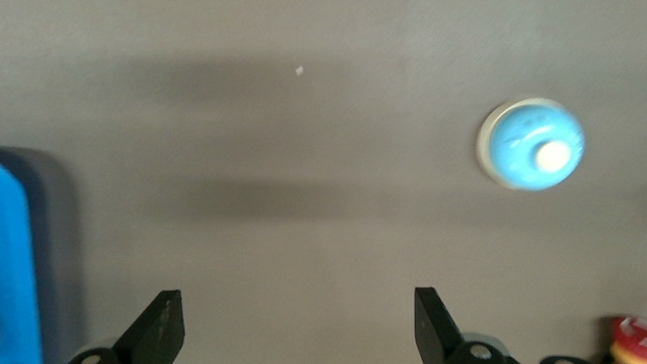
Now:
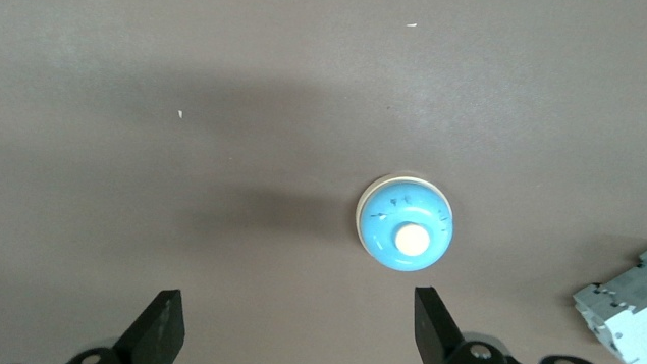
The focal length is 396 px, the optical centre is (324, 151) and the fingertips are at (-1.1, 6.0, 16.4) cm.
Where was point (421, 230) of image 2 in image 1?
[561, 145]
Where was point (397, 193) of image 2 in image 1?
[525, 117]
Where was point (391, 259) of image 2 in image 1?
[531, 177]
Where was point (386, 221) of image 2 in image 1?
[522, 143]
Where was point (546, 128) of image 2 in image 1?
out of view
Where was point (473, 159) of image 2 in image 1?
[588, 73]
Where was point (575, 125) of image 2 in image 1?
out of view
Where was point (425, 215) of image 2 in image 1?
[561, 131]
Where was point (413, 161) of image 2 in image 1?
[528, 85]
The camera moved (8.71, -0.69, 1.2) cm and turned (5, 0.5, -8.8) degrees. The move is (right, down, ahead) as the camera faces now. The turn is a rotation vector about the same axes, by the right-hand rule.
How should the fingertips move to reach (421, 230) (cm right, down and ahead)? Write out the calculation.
Same point in image 1: (561, 145)
Lens distortion: small
Without the rotation = (561, 145) rotated by (-5, -0.5, 8.8) degrees = (553, 216)
Disparity in x = 553 − 421 = 132 px
Pixels from centre = 553 − 324 = 229 px
Depth = (focal length × move right − pixels from centre × move ahead) ÷ disparity = (396 × 8.71 − 229 × 1.2) ÷ 132 = (3449.16 − 274.8) ÷ 132 = 3174.36 ÷ 132 = 24.0 cm
Right of the camera = (x − centre x) × depth ÷ focal length = (421 − 324) × 24.0 ÷ 396 = 5.9 cm
Down from the camera = (y − centre y) × depth ÷ focal length = (230 − 151) × 24.0 ÷ 396 = 4.8 cm
Offset = (right, down, depth) − fingertips = (5.9, 4.8, 24.0) − (-1.1, 6.0, 16.4) = (7.0, -1.2, 7.6) cm
If I closed now, would that point be between the fingertips? no
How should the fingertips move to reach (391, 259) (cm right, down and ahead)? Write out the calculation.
Same point in image 1: (531, 177)
Lens distortion: small
Without the rotation = (531, 177) rotated by (-5, -0.5, 8.8) degrees = (520, 243)
Disparity in x = 520 − 391 = 129 px
Pixels from centre = 520 − 324 = 196 px
Depth = (focal length × move right − pixels from centre × move ahead) ÷ disparity = (396 × 8.71 − 196 × 1.2) ÷ 129 = (3449.16 − 235.2) ÷ 129 = 3213.96 ÷ 129 = 24.9 cm
Right of the camera = (x − centre x) × depth ÷ focal length = (391 − 324) × 24.9 ÷ 396 = 4.2 cm
Down from the camera = (y − centre y) × depth ÷ focal length = (259 − 151) × 24.9 ÷ 396 = 6.8 cm
Offset = (right, down, depth) − fingertips = (4.2, 6.8, 24.9) − (-1.1, 6.0, 16.4) = (5.3, 0.8, 8.5) cm
If I closed now, would that point be between the fingertips? no
